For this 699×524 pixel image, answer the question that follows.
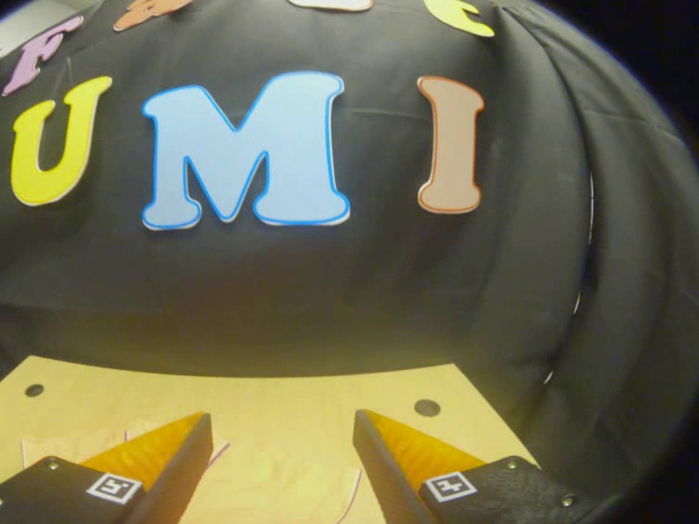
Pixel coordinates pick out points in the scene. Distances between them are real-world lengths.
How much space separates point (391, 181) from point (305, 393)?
0.474 m

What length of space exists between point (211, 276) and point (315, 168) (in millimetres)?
278

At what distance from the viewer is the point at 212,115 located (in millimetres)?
403

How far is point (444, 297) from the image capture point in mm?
596

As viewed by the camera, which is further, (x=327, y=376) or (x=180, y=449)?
(x=327, y=376)

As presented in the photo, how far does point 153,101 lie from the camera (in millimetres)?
369

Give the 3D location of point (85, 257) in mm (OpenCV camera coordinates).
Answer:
(-503, -26, 400)

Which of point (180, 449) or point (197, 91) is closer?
point (180, 449)

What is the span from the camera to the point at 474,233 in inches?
22.48

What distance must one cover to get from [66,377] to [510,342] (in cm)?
105.8

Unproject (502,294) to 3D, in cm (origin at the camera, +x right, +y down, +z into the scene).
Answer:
(36.3, 7.4, 62.1)

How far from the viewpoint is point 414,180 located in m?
0.514

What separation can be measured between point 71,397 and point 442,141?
0.931 metres

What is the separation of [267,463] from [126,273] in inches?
17.86

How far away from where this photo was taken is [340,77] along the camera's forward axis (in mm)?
437

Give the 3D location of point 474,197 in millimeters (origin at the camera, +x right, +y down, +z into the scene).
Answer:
(257, -150, 549)

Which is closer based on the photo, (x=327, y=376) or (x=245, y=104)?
(x=245, y=104)

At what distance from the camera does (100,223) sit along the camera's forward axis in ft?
1.300

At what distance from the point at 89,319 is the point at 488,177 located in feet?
2.990

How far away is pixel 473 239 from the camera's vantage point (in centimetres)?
57.4

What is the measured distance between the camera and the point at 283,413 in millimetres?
442
